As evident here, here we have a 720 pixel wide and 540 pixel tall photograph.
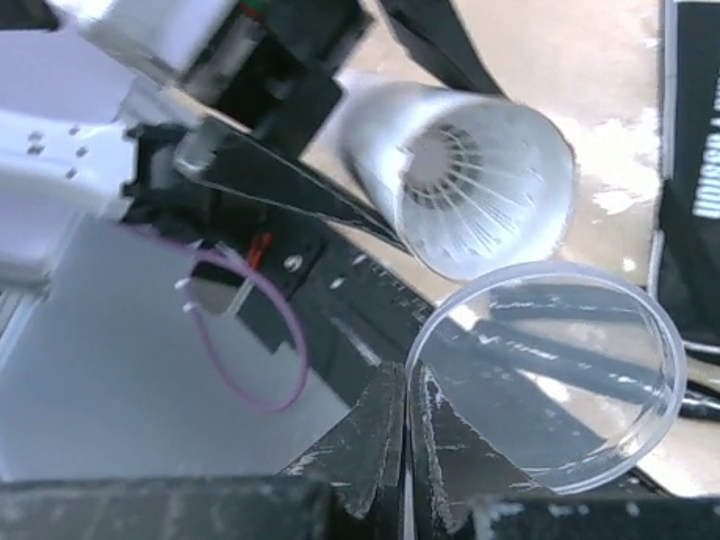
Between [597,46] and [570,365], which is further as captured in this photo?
[597,46]

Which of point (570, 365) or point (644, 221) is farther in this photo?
point (644, 221)

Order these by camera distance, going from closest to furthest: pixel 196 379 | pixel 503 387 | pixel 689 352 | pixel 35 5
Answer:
pixel 503 387
pixel 35 5
pixel 689 352
pixel 196 379

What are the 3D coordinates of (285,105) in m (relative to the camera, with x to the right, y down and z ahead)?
(-0.029, -0.065, 0.252)

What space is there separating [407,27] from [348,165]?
2.63 inches

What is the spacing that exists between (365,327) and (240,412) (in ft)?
0.523

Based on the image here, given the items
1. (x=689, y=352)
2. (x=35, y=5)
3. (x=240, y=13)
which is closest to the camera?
(x=240, y=13)

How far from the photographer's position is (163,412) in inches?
25.70

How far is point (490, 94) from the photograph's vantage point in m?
0.253

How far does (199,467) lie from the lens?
1.992 feet

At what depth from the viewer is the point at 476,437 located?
0.094 m

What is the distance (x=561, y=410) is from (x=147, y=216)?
0.419 m

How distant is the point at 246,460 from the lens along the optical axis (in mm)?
573

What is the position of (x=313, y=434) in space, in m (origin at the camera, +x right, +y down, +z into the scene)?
(-0.040, 0.143, 0.535)

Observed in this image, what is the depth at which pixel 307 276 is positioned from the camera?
57.3cm

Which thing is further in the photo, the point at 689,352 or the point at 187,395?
the point at 187,395

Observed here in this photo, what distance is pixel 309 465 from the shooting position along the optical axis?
0.083 meters

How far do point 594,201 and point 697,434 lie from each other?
17.5 cm

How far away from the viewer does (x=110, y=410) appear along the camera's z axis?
705mm

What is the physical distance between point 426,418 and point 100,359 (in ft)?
2.314

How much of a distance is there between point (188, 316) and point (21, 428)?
1.069 ft

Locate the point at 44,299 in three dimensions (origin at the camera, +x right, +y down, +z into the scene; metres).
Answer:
(-0.404, 0.039, 0.824)

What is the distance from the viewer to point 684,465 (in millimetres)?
369
